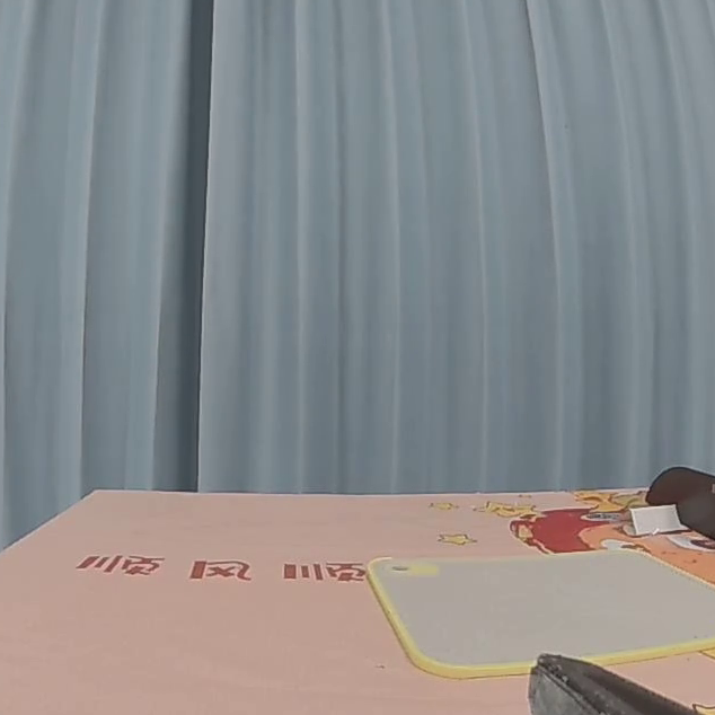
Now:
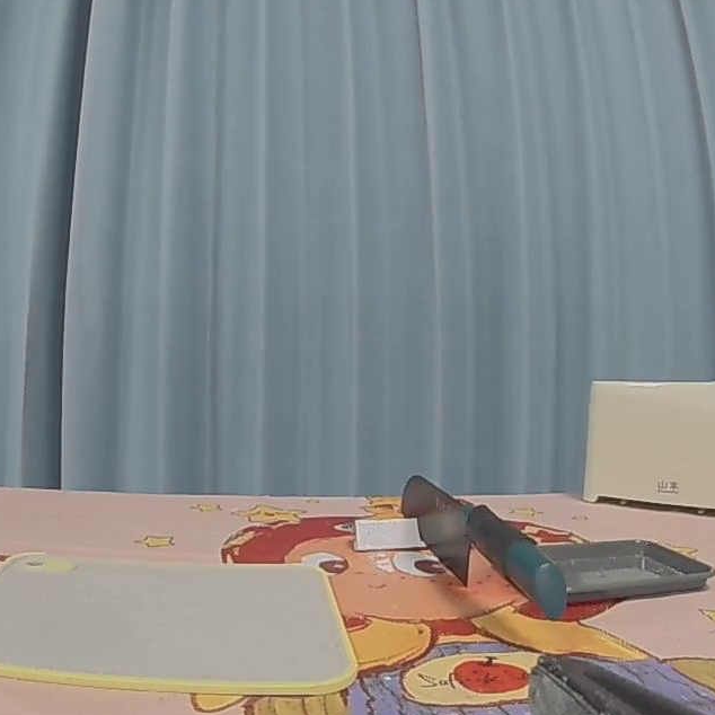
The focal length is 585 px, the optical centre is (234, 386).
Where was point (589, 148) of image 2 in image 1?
[683, 161]
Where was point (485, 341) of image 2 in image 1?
[597, 343]
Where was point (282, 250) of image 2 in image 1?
[414, 254]
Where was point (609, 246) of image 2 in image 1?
[702, 254]
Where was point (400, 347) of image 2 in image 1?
[524, 350]
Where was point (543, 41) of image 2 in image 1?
[639, 58]
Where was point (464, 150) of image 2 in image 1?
[575, 161]
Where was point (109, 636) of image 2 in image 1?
[575, 623]
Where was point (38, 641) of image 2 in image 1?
[528, 637]
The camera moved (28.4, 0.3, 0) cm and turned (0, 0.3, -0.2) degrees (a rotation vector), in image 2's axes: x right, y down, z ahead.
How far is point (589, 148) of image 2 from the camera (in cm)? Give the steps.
In image 1: (683, 161)
Lens distortion: too large to triangulate
Depth ≈ 120.0 cm
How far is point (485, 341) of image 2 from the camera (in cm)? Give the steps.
In image 1: (597, 343)
Lens distortion: too large to triangulate
Depth ≈ 123.1 cm
